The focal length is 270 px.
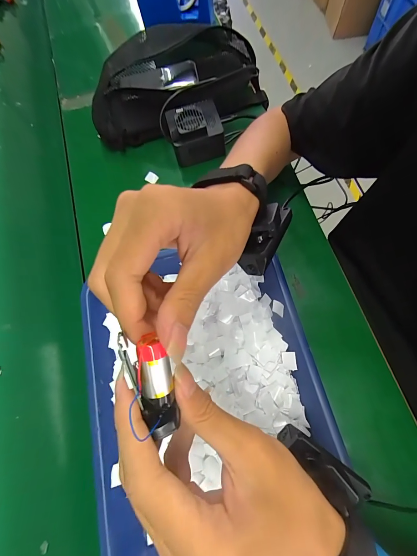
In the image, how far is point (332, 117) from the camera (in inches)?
10.46

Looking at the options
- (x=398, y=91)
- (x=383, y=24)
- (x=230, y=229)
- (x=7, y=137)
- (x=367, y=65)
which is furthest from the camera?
(x=383, y=24)

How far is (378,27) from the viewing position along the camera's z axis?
1.39 m

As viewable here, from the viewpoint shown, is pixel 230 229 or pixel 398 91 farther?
pixel 398 91

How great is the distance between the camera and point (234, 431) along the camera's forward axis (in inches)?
5.58

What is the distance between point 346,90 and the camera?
0.25 m

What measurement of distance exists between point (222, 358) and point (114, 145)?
0.38 m

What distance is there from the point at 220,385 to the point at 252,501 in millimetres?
181

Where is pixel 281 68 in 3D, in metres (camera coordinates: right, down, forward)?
(0.433, -1.212, 1.550)

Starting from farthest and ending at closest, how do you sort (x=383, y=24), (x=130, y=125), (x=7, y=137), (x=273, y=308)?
(x=383, y=24), (x=7, y=137), (x=130, y=125), (x=273, y=308)

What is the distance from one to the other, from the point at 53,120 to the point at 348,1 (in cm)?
191.6

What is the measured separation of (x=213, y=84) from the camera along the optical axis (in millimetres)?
394

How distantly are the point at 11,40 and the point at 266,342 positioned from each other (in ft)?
3.12

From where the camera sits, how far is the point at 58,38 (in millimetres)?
610

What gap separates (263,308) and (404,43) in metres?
0.27

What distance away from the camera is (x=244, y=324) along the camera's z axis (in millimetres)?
328

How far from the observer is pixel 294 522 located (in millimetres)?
130

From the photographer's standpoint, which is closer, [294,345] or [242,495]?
[242,495]

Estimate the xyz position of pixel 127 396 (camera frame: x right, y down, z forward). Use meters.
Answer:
(-0.038, 0.057, 0.128)

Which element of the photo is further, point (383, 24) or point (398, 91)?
point (383, 24)

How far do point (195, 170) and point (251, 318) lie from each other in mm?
267

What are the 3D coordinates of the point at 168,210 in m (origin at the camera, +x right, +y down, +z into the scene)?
(-0.019, -0.033, 0.133)

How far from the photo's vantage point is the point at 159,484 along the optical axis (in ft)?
0.36
